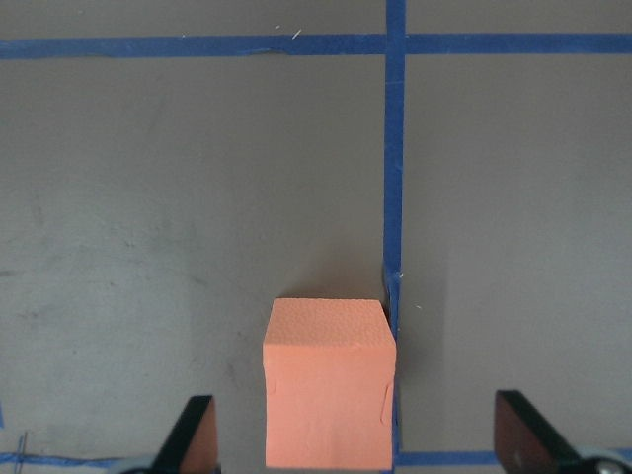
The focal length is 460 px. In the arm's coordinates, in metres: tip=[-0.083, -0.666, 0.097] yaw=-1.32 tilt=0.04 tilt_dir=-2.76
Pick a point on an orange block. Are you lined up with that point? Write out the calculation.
Orange block: pixel (328, 348)
Where the gripper would land: (345, 357)
Error right in the image ≈ -0.008 m
Error up in the image ≈ 0.004 m
Image right, in the arm's axes = (cos(yaw), sin(yaw)) = (cos(-1.32), sin(-1.32)) = (0.248, -0.969)
Image up, in the arm's axes = (-sin(yaw), cos(yaw)) = (0.969, 0.248)
Move = error right · image right + error up · image up = -0.008 · (0.248, -0.969) + 0.004 · (0.969, 0.248) = (0.002, 0.009) m
New position = tip + move = (-0.083, -0.666) + (0.002, 0.009) = (-0.081, -0.657) m
Distance to move = √(0.002² + 0.009²) = 0.009 m
Lined up (within 0.02 m)? 0.009 < 0.02, so yes
